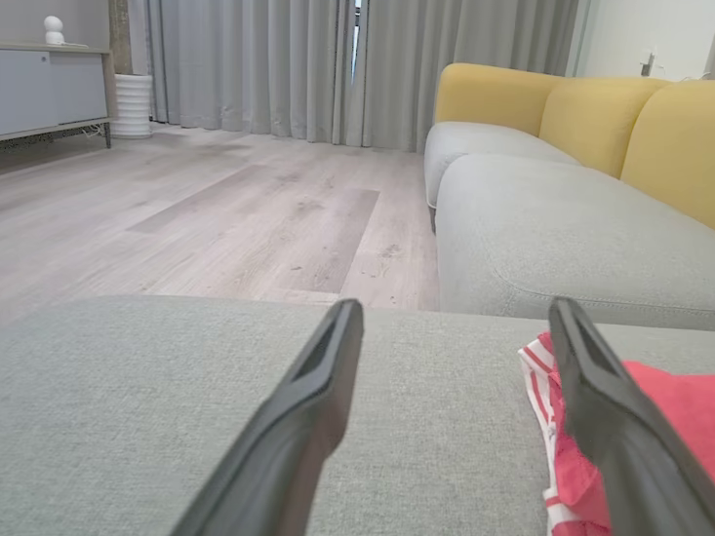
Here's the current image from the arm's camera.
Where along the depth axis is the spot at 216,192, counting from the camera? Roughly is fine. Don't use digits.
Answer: Two hundred fourteen centimetres.
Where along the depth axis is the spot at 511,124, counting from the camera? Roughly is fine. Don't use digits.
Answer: Two hundred sixty-two centimetres.
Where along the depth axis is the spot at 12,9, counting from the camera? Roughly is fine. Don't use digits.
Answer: Two hundred fifty-one centimetres.
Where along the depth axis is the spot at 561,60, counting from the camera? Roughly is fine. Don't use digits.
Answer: Three hundred twenty-eight centimetres.
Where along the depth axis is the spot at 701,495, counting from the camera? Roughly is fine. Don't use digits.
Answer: Five centimetres.
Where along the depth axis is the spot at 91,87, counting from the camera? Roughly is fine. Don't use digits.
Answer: Two hundred fifty-eight centimetres.
